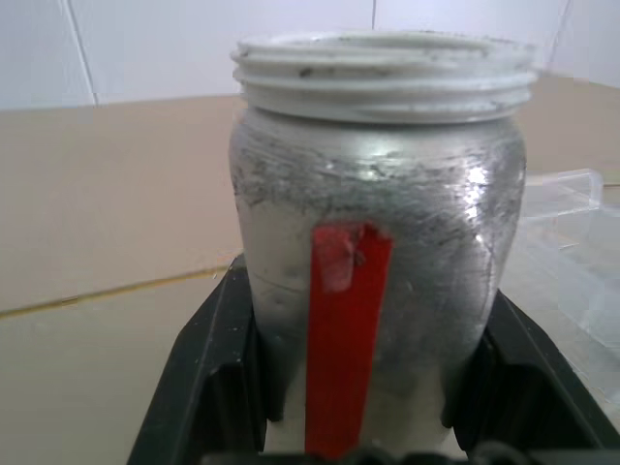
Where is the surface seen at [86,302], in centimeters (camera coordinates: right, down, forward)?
(-10.3, 3.2, 17.3)

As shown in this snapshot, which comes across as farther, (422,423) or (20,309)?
(20,309)

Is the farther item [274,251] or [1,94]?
[1,94]

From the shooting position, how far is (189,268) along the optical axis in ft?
0.640

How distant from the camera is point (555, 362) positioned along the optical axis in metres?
0.060

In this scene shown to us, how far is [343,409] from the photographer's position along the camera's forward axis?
2.45 inches

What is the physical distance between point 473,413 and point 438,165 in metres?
0.044

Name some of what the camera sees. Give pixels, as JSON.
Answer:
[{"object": "jar", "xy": [377, 242]}]

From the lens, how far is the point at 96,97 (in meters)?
0.481

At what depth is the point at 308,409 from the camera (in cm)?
6.3

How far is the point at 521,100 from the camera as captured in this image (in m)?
0.060

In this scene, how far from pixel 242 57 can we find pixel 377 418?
0.203 ft

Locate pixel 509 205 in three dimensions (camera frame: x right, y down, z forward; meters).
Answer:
(0.031, -0.004, 0.058)

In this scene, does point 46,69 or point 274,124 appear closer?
point 274,124

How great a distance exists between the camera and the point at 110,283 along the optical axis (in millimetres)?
184

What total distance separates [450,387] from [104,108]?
1.622ft

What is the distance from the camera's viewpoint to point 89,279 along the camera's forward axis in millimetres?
186
